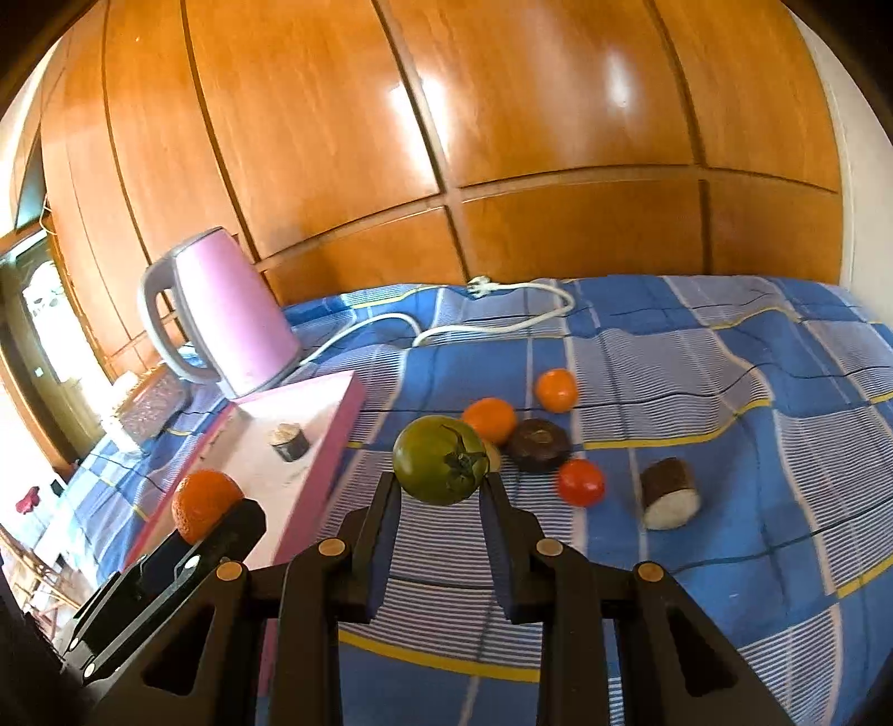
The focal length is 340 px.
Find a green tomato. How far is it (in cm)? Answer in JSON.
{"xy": [438, 461], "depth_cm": 11.0}
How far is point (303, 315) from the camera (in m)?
0.588
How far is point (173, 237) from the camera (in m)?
0.558
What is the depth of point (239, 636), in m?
0.049
